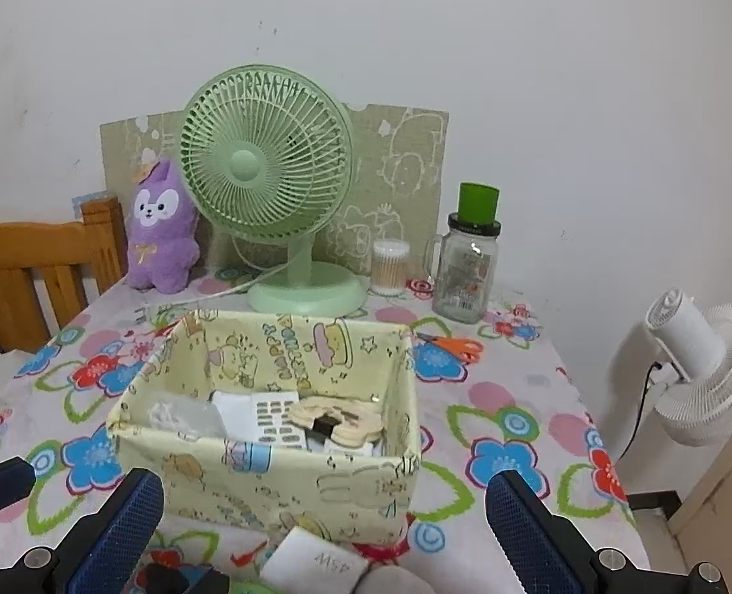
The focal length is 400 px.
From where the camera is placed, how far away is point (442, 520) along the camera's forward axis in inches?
10.65

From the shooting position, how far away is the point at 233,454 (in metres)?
0.201

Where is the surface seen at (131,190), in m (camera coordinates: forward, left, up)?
(0.631, 0.418, 0.212)

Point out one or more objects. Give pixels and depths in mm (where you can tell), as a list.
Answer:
- white charger block (314,572): 202 mm
- black key fob (164,582): 195 mm
- yellow cartoon-print fabric basket (262,481): 210 mm
- white fan (712,364)

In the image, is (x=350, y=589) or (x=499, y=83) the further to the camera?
(x=499, y=83)

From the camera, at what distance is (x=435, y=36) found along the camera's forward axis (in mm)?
523

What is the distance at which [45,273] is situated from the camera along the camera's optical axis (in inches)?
26.08

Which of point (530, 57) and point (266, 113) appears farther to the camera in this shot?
point (530, 57)

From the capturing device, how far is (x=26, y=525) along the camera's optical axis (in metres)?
0.201

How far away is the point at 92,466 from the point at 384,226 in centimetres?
54.2

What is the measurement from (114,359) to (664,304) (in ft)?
2.819

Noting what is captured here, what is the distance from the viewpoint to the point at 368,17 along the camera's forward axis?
0.512 meters

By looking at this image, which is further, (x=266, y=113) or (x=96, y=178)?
(x=96, y=178)

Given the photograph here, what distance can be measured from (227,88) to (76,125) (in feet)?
1.453

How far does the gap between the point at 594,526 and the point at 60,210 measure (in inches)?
38.53

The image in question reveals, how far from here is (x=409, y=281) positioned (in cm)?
67.2

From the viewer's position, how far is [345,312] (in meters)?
0.551

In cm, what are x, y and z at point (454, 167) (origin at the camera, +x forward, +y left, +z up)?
(61.5, -14.4, 21.0)
